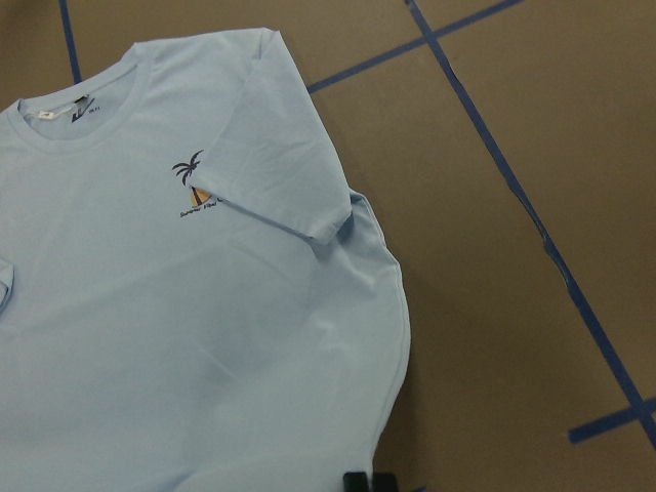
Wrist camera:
Query: Guess how far the spot at pixel x=424, y=91 is from the lens. [inches]
Result: 19.3 inches
Query: How far away does the spot at pixel x=469, y=118 sit from the point where this was shot in inches?
Result: 18.6 inches
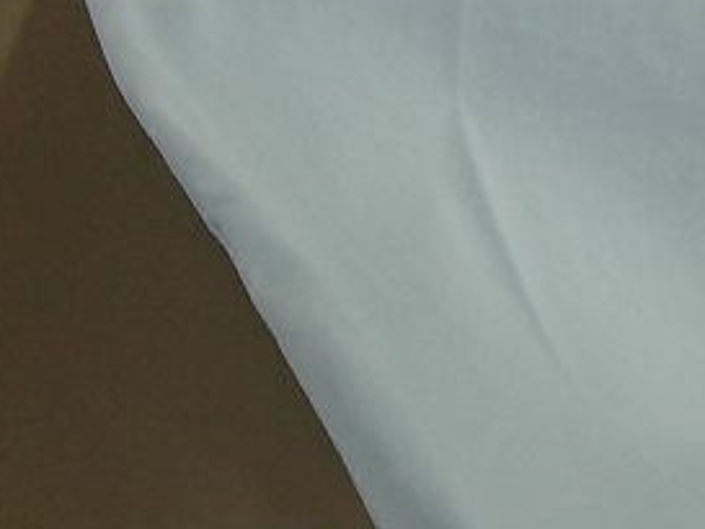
Query: Guess how far the spot at pixel x=197, y=437 is from the lens. [inches]
Result: 16.4 inches
Query: How far away does the spot at pixel x=667, y=256 sit from the point where this was shot in inches?
Result: 17.8 inches
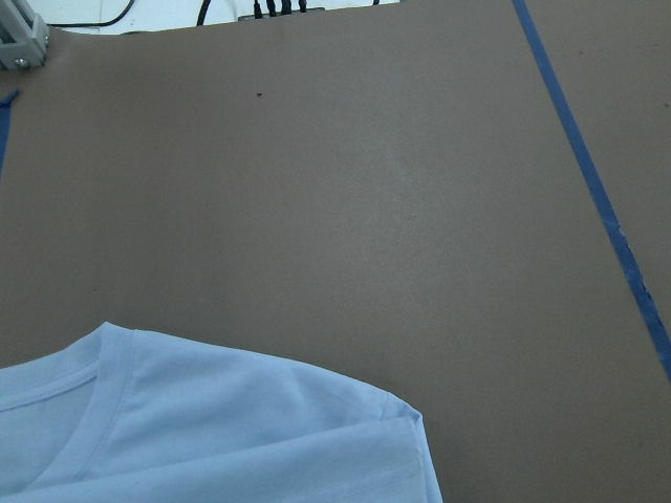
Query: Guess how far the spot at pixel x=264, y=440 is from the lens. [inches]
Result: 10.2 inches
Query: How far away does the spot at pixel x=34, y=153 sit from the point where this was shot in inches?
Result: 13.3 inches
